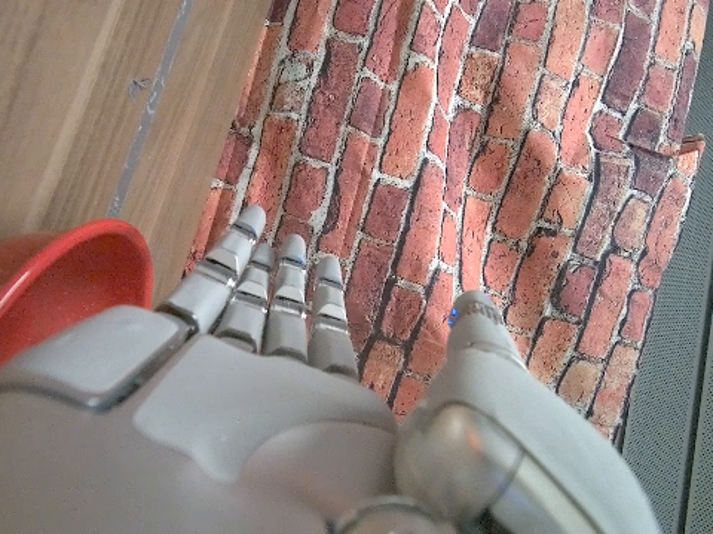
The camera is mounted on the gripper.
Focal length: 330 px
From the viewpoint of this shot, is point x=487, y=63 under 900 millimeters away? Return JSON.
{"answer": true}
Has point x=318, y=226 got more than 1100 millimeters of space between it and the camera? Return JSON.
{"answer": false}
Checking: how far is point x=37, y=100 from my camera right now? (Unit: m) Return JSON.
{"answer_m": 0.148}
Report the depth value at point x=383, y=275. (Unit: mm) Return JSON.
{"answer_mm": 558}
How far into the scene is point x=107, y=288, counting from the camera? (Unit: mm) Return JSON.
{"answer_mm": 199}
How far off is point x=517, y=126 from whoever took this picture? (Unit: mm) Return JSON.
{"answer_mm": 643}
